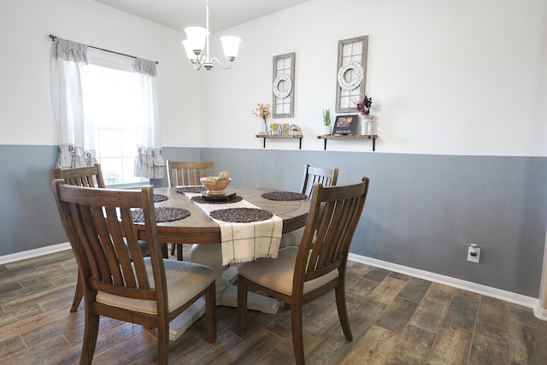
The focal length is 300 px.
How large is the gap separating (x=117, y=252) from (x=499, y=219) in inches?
103

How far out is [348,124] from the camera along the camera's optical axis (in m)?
2.96

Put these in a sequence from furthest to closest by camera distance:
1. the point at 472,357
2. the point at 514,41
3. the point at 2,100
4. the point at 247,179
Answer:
the point at 247,179 → the point at 2,100 → the point at 514,41 → the point at 472,357

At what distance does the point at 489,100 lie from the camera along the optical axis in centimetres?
231

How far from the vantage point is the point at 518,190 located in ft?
7.39

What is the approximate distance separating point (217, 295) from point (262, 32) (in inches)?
119

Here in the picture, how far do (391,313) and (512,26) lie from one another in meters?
2.23

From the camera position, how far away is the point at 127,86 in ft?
12.0

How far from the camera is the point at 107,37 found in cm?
341

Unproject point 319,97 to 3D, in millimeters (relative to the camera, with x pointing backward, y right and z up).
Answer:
(-3215, 482, 893)

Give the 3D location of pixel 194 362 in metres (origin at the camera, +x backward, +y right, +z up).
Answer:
(-1.59, -0.41, -0.94)

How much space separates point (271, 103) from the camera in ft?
11.9

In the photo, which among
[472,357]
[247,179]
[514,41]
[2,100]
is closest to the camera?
[472,357]

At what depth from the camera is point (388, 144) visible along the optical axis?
9.25ft

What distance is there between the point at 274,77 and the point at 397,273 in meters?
2.47

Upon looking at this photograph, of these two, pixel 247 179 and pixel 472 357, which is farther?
pixel 247 179

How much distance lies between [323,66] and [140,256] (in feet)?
8.74

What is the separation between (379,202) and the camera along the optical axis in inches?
115

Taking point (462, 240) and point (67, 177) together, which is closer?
point (67, 177)

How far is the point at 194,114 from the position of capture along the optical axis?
445 cm

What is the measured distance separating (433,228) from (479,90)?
3.82 feet

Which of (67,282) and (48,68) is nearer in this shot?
(67,282)

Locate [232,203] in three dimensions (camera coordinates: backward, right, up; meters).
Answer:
(-2.02, -0.27, -0.14)
